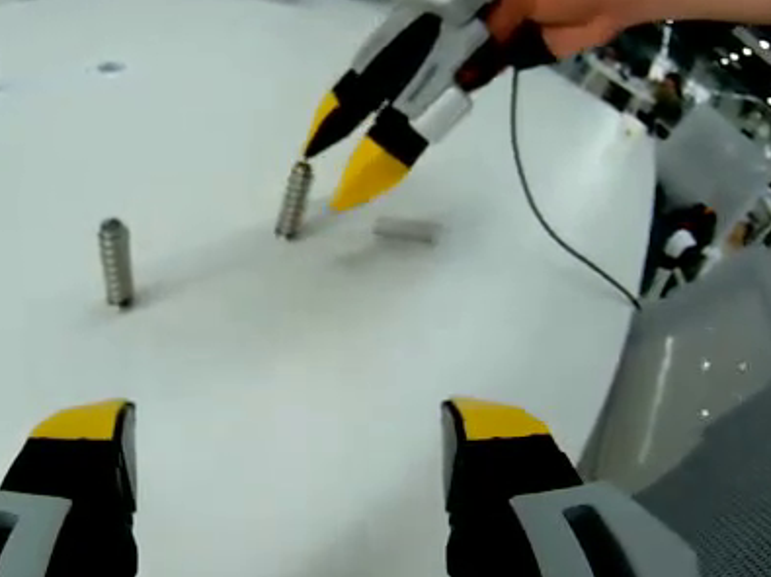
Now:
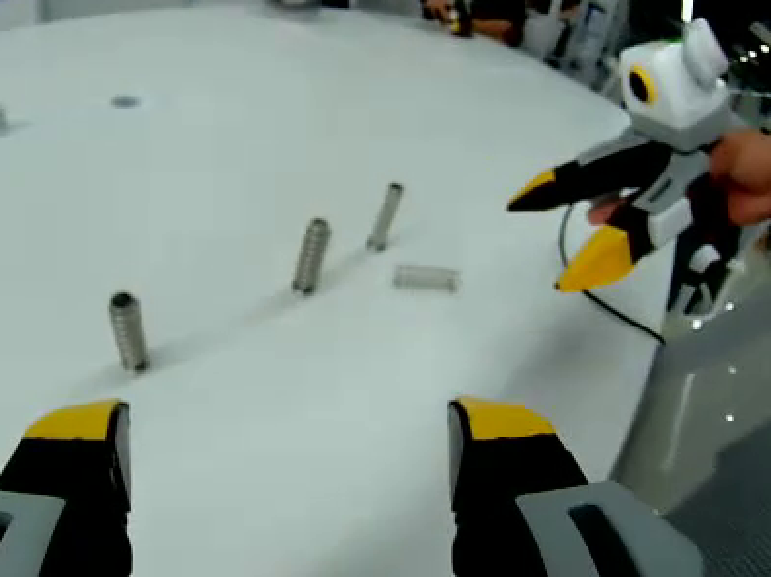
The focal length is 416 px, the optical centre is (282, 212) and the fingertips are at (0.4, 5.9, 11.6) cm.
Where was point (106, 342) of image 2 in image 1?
[93, 276]
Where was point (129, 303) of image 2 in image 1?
[119, 230]
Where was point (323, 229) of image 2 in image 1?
[306, 171]
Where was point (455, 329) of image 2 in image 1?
[436, 285]
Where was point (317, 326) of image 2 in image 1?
[301, 273]
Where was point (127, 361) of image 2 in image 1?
[113, 295]
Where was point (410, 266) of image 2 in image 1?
[390, 217]
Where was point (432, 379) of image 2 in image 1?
[416, 339]
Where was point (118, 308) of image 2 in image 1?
[107, 235]
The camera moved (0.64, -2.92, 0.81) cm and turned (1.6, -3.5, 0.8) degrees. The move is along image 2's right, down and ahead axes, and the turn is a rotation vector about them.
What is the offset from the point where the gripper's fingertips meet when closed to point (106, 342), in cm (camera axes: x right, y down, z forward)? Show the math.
Same point in image 1: (93, 276)
Lens distortion: too large to triangulate
Depth ≈ 22.4 cm
Right of the camera ≈ -10.5 cm
Down from the camera ≈ 7.7 cm
From the fingertips = (right, down, depth) - fingertips = (-10.5, 7.7, 22.4) - (0.4, 5.9, 11.6) = (-10.9, 1.8, 10.8) cm
Between the fingers? no
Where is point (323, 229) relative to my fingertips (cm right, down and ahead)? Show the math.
Same point in image 1: (306, 171)
Lens distortion: small
With the camera's turn undone = (306, 171) rotated by (-1.6, 3.5, -0.8) degrees = (331, 182)
Disparity in y = 182 - 229 = -47 px
Pixels from centre = 182 - 212 = -30 px
Depth = (focal length × move down - pixels from centre × move ahead) / disparity = (416 × (-2.92) - (-30) × 0.81) / (-47) = (-1214.72 - (-24.3)) / (-47) = -1190.42 / (-47) = 25.3 cm
Right of the camera = (x - centre x) × depth / focal length = (323 - 282) × 25.3 / 416 = 2.5 cm
Down from the camera = (y - centre y) × depth / focal length = (229 - 212) × 25.3 / 416 = 1.0 cm
From the fingertips = (right, down, depth) - fingertips = (2.5, 1.0, 25.3) - (0.4, 5.9, 11.6) = (2.1, -4.9, 13.7) cm
Between the fingers? no
